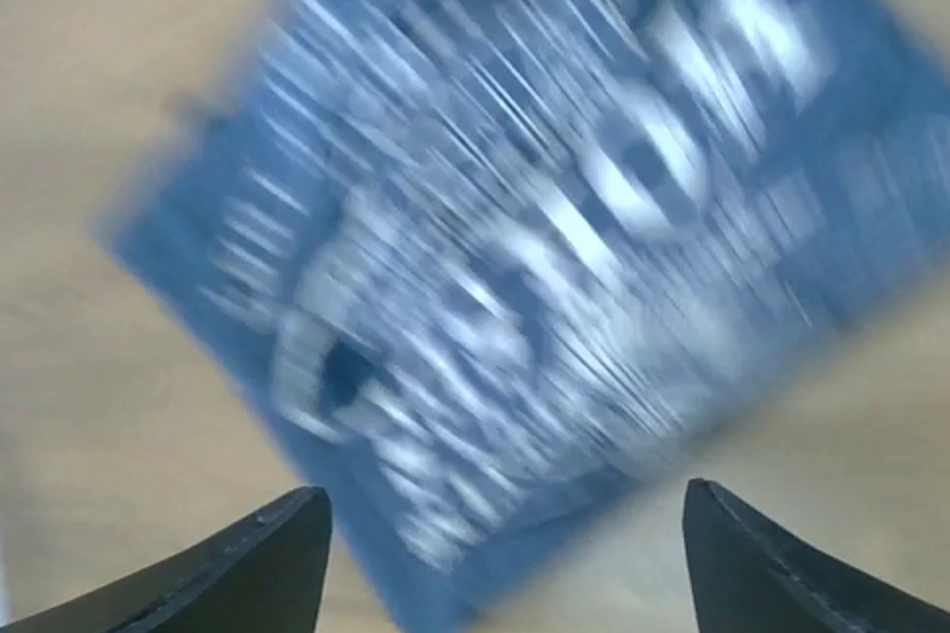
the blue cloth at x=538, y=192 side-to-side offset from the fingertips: 0.8 cm right.
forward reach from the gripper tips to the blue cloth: 12.8 cm.
